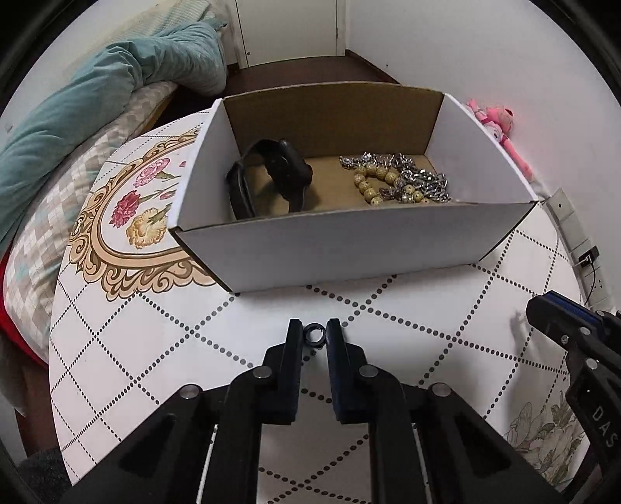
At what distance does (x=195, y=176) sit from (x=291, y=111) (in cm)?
9.5

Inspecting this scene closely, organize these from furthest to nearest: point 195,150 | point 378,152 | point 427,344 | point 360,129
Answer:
1. point 378,152
2. point 360,129
3. point 427,344
4. point 195,150

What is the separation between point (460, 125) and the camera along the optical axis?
0.421 feet

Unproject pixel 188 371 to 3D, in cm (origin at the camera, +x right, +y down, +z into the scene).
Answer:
(-7.5, 6.6, 12.0)

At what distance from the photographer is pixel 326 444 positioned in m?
0.10

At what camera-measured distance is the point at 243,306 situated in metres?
0.14

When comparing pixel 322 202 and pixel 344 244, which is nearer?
pixel 344 244

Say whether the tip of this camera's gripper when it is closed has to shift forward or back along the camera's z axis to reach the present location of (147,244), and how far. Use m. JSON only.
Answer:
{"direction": "forward", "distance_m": 0.031}

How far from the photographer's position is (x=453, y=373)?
11.3 centimetres

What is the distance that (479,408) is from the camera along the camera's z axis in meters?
0.10

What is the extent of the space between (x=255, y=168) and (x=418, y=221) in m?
0.15

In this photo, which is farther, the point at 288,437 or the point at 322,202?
the point at 322,202

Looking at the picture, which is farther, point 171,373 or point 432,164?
point 432,164

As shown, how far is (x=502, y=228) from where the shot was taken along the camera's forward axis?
0.329 feet

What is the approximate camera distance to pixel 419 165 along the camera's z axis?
0.596ft

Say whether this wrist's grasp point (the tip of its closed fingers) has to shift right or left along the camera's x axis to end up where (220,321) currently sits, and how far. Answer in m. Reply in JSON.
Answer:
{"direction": "left", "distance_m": 0.056}

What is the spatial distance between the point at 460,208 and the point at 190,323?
0.522 feet

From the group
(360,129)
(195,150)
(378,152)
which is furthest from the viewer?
(378,152)

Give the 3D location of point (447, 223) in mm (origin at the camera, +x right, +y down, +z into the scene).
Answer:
(59, -18, 92)

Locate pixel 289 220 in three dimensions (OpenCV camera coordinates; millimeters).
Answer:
(-8, -15, 81)

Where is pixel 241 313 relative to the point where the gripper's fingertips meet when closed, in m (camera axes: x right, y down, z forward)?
(-0.042, -0.005, 0.005)

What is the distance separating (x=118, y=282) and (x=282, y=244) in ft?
0.52

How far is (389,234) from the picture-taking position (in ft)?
0.32

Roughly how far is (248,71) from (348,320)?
2.09 meters

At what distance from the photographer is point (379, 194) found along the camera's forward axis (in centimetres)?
16.6

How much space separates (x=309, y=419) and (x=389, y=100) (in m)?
0.22

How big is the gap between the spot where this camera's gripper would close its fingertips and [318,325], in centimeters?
0.4
